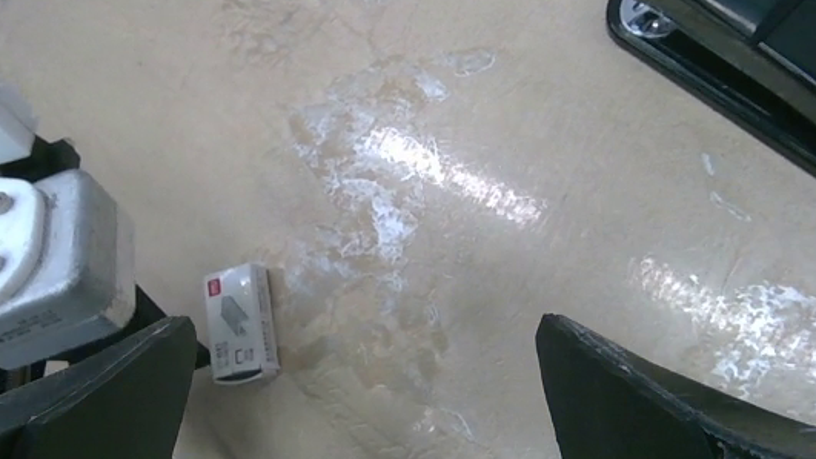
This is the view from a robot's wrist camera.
Ignoring sideways offset, the box at [238, 293] is ahead of the fingertips along the gripper's axis by 100 mm.
Relative to my fingers, the box at [238, 293] is on my left.
